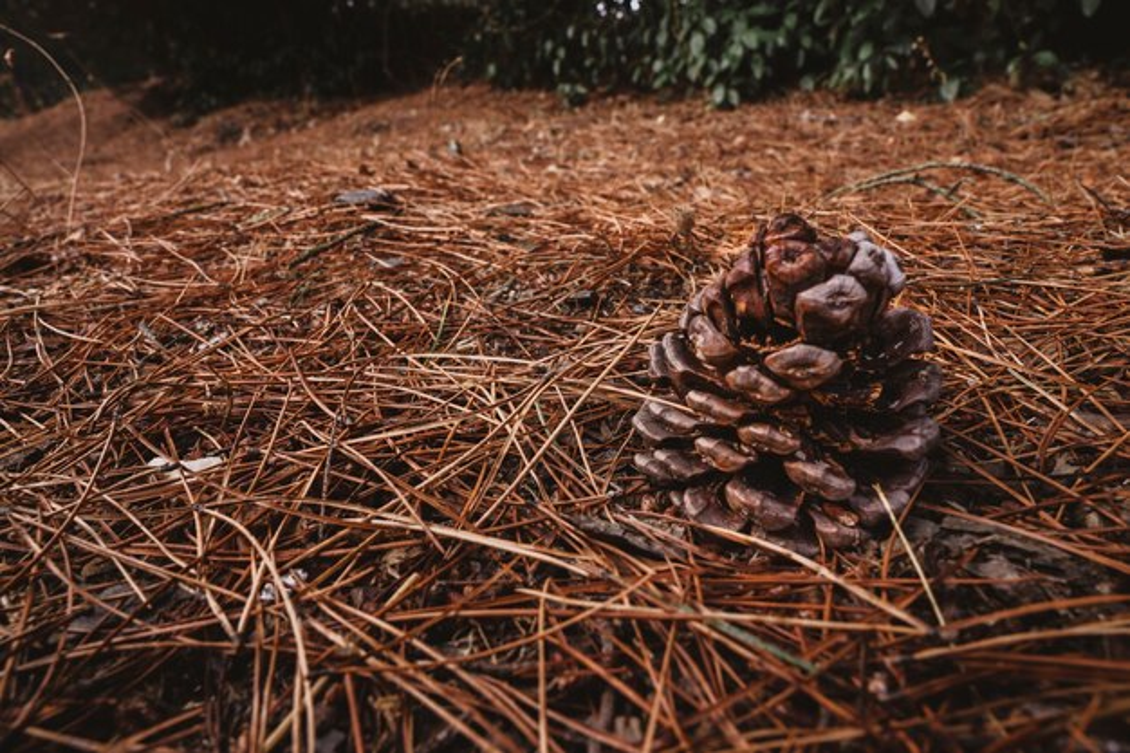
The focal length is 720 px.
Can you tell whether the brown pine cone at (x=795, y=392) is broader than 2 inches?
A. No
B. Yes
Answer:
B
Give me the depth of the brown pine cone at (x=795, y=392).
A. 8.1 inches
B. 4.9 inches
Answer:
A
